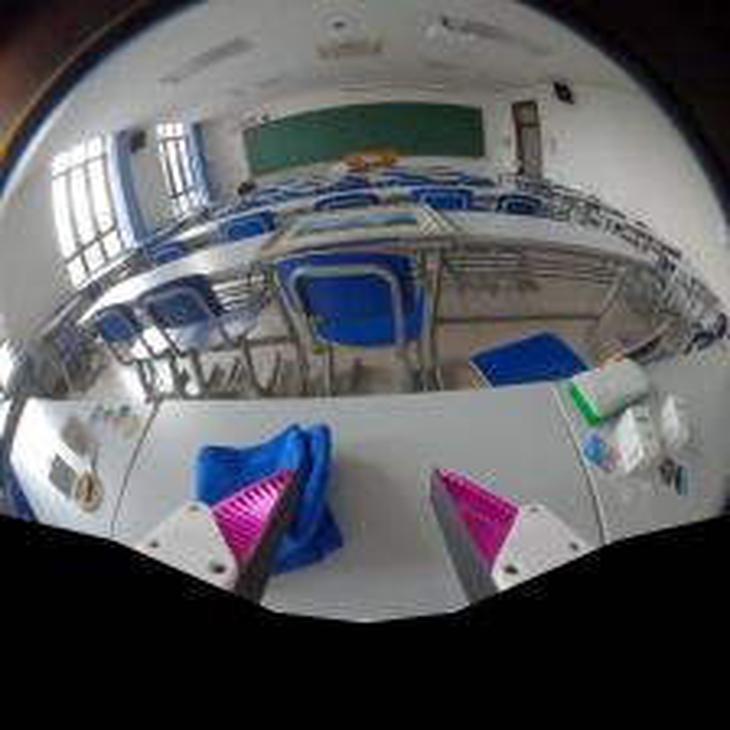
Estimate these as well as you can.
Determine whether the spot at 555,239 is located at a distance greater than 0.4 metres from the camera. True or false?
True.

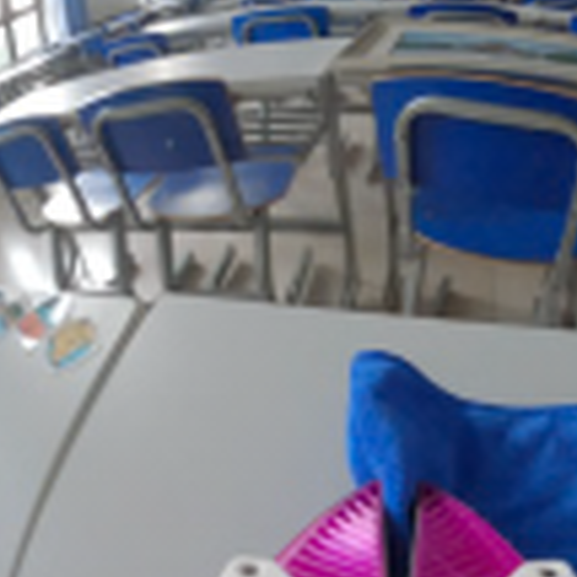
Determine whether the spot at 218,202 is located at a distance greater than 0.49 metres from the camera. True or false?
True.

